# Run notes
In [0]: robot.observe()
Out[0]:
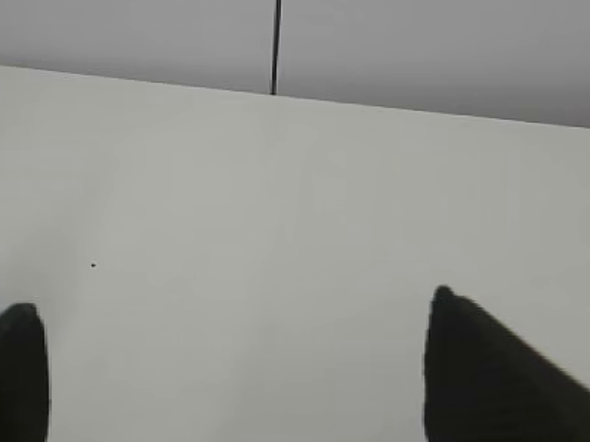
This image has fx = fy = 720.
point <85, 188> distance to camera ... 18.6 inches
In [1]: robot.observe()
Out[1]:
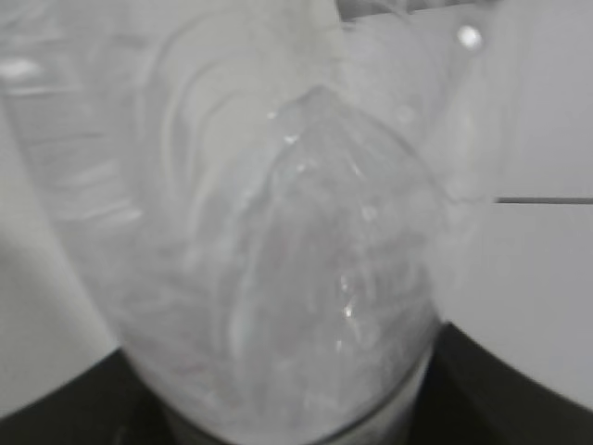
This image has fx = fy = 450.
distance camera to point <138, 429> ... 2.4 inches
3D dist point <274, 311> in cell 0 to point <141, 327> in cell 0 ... 2.9 inches
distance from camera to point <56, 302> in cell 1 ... 10.4 inches
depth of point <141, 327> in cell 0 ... 15.2 inches
